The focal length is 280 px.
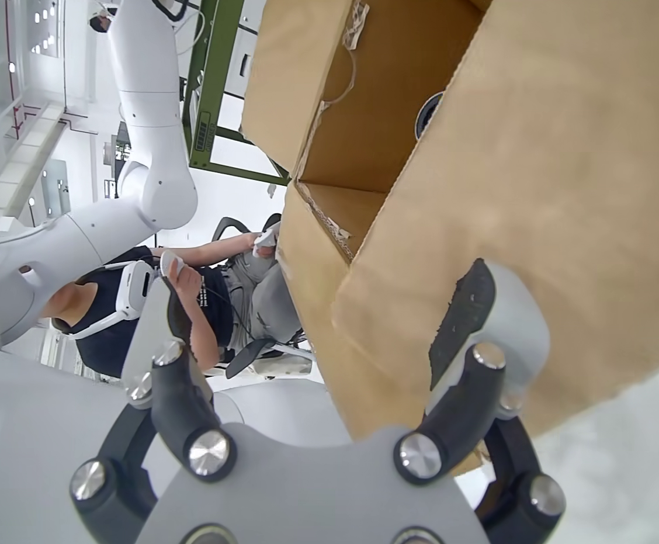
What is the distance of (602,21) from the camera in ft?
0.273

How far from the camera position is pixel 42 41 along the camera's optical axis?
416.6 cm

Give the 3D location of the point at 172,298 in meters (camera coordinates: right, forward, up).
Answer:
(-0.060, 0.103, -0.010)

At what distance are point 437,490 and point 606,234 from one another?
4.22 inches

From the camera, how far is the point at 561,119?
10.0 centimetres

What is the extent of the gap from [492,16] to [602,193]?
88 millimetres

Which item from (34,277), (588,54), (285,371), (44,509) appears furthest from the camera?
(285,371)

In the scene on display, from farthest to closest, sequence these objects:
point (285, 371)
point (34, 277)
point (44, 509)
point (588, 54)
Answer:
point (285, 371), point (34, 277), point (44, 509), point (588, 54)

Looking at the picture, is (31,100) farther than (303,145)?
Yes

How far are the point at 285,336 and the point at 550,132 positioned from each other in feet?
2.807

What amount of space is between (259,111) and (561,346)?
36.6 centimetres

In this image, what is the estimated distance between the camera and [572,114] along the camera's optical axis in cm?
9.7

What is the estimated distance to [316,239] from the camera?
0.909ft

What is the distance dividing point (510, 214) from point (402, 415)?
5.85 inches

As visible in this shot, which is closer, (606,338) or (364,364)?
(606,338)

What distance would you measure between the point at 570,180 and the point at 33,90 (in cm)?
796.5

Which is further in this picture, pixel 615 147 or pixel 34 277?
pixel 34 277

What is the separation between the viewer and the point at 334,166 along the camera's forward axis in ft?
1.069

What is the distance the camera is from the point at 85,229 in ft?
1.203

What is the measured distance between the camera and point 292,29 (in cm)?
26.6

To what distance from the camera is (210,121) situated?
69.9 centimetres

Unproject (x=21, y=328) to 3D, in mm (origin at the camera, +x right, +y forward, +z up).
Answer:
(-411, 336, -76)

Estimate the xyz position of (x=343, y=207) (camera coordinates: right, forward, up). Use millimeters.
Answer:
(13, 302, 70)
